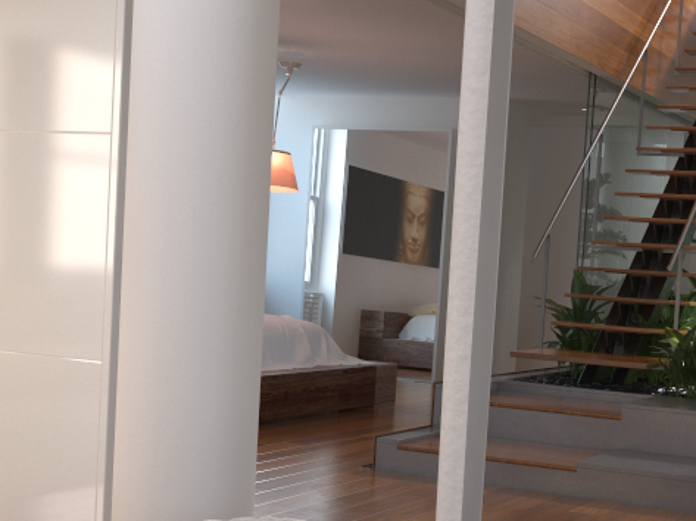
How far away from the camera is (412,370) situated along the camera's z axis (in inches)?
426

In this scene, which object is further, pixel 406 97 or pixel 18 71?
pixel 406 97

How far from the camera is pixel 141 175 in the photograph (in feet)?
9.90

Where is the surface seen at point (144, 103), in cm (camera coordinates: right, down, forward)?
(-45, -34, 302)

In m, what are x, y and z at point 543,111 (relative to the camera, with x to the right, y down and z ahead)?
(1.69, -1.29, 11.27)

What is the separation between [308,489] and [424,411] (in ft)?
10.5

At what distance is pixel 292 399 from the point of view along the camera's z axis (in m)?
7.73

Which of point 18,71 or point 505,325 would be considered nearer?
point 18,71

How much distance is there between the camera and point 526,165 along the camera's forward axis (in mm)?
11102

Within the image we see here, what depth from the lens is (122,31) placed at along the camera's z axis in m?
4.31

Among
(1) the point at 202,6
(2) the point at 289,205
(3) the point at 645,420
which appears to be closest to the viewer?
(1) the point at 202,6

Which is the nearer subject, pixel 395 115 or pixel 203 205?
pixel 203 205

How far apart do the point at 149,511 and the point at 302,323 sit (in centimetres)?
556

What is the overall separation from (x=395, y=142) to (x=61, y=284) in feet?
22.3

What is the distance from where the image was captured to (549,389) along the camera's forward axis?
688 centimetres

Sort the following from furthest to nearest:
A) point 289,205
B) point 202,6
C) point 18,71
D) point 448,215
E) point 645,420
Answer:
point 289,205
point 448,215
point 645,420
point 18,71
point 202,6

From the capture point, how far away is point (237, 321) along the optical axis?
119 inches

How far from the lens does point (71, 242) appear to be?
4.40 metres

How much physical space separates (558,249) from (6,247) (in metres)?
7.77

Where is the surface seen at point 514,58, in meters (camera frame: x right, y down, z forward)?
(1.09, -1.32, 8.59)

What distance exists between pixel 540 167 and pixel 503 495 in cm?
661

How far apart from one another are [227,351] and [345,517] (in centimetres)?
208

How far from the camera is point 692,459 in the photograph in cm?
584
